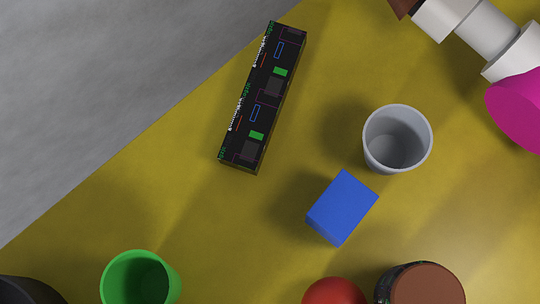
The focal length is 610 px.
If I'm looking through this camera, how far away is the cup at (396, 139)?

About 73.1 cm.

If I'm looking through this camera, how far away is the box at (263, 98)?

About 71.7 cm.

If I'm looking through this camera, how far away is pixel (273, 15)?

About 157.8 cm.

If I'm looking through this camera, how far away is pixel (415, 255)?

About 70.4 cm.

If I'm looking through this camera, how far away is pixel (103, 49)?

About 112.0 cm.

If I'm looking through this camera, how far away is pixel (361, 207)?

About 64.2 cm.

